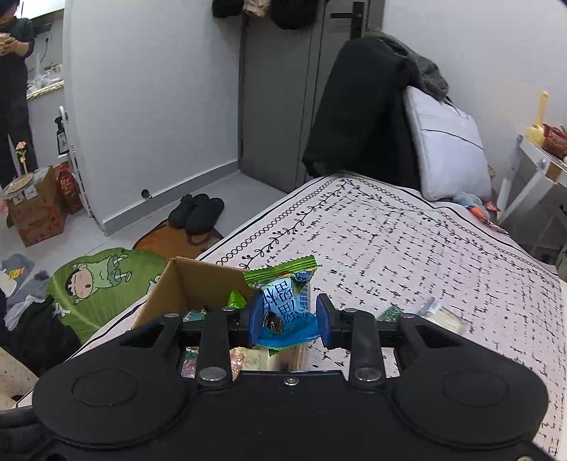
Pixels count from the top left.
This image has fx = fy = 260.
Question: what depth is the spot at pixel (506, 241) at
Give it in inches. Number only.
Answer: 17.7

Question: What's the distance from my viewpoint to the spot at pixel (211, 167)? Give it in inches. Number only.
Answer: 57.5

Question: The spot at pixel (143, 199) is it farther from camera than the spot at pixel (408, 398)? Answer yes or no.
Answer: Yes.

Question: Please tell me the depth of the spot at pixel (190, 214) as seen from the camera. Give it in inches. Number only.
Answer: 45.1

